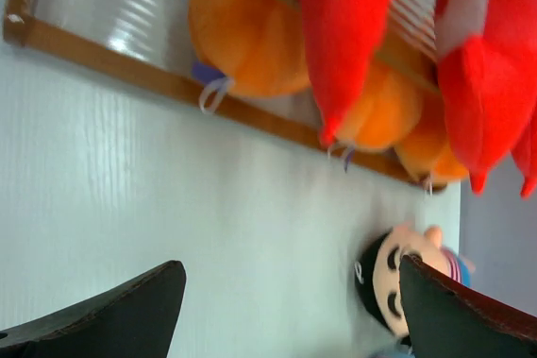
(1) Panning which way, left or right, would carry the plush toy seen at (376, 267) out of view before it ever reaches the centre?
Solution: left
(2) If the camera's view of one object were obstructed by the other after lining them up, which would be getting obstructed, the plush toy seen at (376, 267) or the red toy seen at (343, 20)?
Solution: the plush toy
